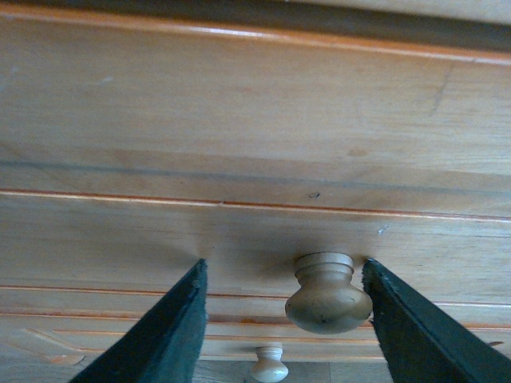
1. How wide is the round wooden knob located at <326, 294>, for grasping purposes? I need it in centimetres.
I'd say 2.1 centimetres.
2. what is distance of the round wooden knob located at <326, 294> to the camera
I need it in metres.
0.088 metres, roughly.
